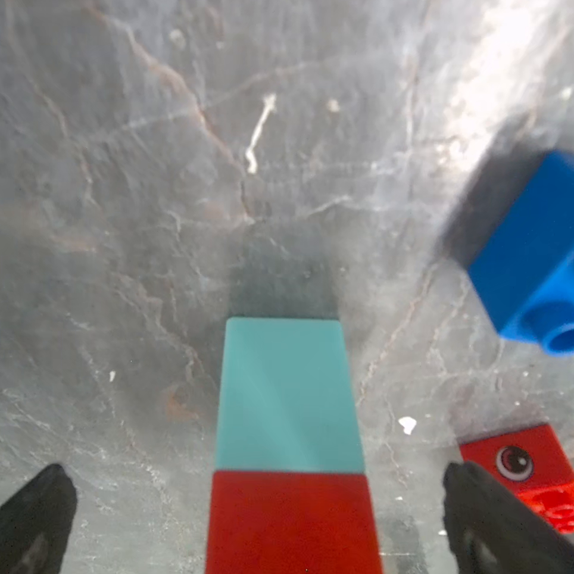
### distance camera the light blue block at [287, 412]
The distance between the lens and the light blue block at [287, 412] is 8.9 centimeters.

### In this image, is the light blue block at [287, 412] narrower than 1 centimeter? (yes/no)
No.

